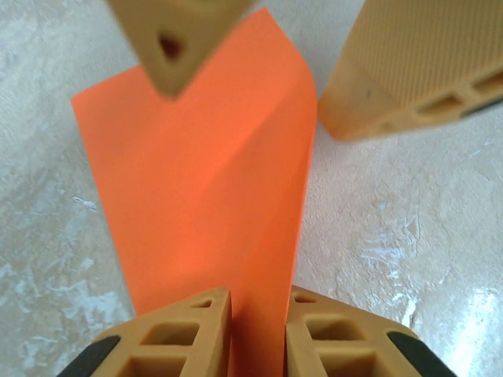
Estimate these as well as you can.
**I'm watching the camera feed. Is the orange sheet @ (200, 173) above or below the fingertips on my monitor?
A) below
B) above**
B) above

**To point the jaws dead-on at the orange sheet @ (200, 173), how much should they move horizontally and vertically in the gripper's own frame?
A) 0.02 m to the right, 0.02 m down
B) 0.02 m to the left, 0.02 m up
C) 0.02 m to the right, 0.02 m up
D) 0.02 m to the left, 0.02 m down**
B) 0.02 m to the left, 0.02 m up

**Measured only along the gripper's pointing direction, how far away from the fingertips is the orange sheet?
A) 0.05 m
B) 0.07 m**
A) 0.05 m

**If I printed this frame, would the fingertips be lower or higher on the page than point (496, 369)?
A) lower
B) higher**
B) higher

